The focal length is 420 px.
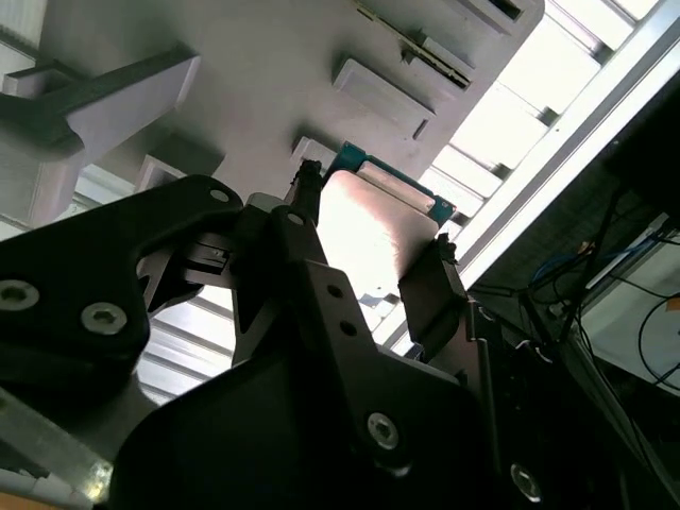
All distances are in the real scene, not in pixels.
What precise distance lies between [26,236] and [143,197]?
0.03 m

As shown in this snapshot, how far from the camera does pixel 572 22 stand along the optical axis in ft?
0.72

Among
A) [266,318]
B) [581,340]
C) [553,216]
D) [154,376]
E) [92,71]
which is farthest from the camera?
[553,216]

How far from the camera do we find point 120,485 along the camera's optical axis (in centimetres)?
5.0

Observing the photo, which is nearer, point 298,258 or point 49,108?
point 298,258

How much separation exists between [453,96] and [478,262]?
0.12m

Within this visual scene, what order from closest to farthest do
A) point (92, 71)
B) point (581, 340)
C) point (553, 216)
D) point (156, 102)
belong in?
point (156, 102) < point (92, 71) < point (581, 340) < point (553, 216)

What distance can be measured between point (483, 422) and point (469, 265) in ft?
0.78

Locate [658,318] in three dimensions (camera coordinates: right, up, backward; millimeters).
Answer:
(946, -193, -1232)

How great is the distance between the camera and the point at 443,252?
0.469 ft

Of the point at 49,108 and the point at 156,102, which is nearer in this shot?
the point at 49,108

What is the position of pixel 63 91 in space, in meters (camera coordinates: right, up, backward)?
(-0.087, 0.051, -0.132)

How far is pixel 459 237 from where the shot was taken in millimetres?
291

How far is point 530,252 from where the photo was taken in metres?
1.29

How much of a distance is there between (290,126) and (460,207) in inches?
4.78

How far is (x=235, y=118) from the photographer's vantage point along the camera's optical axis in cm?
24.2

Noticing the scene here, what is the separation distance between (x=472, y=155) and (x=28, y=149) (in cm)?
22.4

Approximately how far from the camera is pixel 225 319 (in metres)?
0.34

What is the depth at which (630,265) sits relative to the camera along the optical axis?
1.13m

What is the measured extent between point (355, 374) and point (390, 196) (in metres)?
0.08

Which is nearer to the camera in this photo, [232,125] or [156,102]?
[156,102]

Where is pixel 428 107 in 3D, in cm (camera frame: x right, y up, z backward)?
(5.0, 8.0, -23.2)

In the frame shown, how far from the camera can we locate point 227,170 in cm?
25.9
